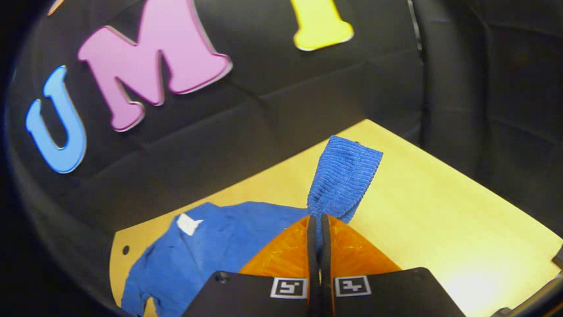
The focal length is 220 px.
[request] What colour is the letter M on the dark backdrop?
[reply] Pink
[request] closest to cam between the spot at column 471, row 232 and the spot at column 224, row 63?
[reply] the spot at column 471, row 232
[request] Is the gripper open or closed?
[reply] Closed
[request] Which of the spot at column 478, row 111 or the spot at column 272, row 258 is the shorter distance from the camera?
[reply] the spot at column 272, row 258
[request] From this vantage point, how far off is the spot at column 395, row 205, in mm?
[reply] 360 mm
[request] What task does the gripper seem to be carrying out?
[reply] It seems to be handling a piece of fabric on a table.
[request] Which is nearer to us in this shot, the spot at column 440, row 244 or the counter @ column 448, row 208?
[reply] the spot at column 440, row 244
